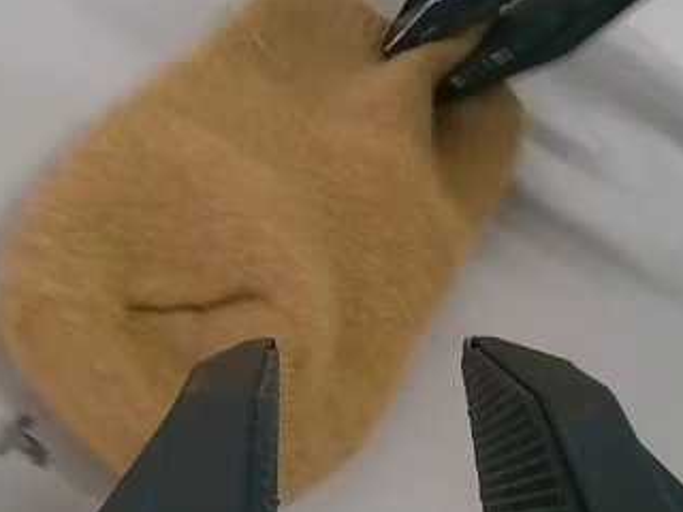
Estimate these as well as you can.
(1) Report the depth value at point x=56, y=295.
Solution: 13.7 centimetres
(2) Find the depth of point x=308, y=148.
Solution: 19.4 centimetres
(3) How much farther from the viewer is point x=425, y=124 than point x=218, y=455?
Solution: 13.8 centimetres
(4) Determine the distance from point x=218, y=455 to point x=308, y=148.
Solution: 12.9 centimetres
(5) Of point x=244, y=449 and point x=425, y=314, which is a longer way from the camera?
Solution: point x=425, y=314
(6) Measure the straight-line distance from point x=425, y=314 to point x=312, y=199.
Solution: 3.7 centimetres
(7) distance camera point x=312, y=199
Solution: 18.9 centimetres
